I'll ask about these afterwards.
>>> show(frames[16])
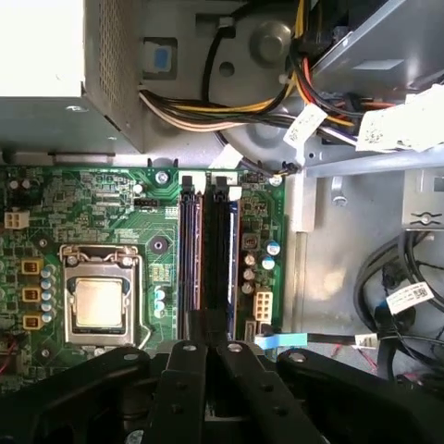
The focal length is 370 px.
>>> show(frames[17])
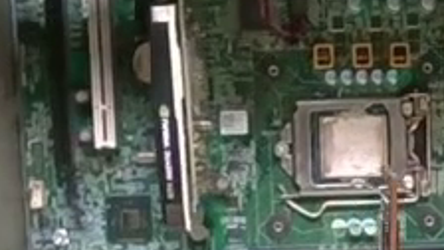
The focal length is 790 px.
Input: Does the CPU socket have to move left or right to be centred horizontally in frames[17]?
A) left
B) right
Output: A
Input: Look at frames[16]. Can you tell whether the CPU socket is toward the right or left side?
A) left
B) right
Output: A
